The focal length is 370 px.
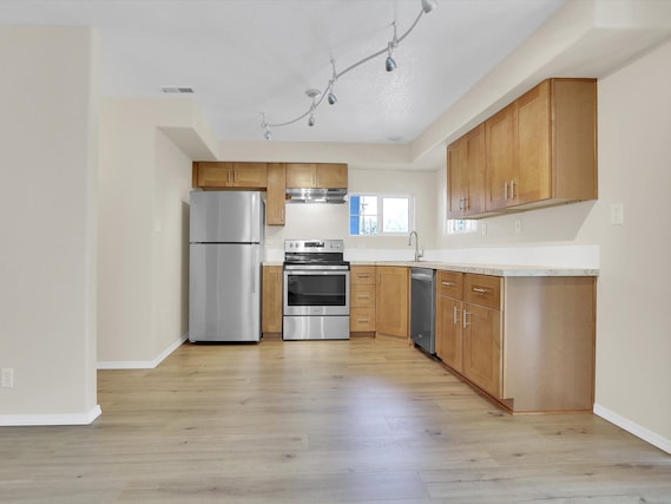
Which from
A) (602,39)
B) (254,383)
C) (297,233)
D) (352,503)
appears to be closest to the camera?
(352,503)

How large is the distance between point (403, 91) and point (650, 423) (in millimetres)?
2798

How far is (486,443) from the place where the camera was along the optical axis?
2.03 m

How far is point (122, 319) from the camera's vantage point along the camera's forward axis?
3200mm

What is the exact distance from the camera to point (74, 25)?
2.17 metres

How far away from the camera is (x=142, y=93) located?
10.4ft

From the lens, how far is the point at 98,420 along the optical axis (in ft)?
7.20

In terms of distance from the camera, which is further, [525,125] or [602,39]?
[525,125]

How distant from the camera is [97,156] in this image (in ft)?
7.51

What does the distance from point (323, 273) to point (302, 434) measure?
255cm

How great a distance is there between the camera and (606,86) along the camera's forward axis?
7.94 feet

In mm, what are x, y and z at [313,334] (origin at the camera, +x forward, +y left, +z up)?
(4465, 277, -995)

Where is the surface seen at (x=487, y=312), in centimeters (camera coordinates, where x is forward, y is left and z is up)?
(261, -105, -42)

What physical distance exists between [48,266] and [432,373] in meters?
2.91

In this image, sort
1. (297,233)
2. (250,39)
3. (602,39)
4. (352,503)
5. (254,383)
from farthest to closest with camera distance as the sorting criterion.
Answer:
(297,233) > (254,383) > (250,39) > (602,39) > (352,503)

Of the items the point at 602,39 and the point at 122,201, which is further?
the point at 122,201

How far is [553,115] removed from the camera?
2443 millimetres

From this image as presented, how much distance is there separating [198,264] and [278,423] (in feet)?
7.91

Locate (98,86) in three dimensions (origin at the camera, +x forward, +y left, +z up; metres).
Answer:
(2.30, 1.51, 1.05)

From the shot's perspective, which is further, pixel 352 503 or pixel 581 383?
pixel 581 383

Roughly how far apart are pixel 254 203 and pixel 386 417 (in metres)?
2.77

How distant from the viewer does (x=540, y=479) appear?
1.72 metres

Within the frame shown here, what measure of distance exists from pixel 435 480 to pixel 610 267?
5.54ft
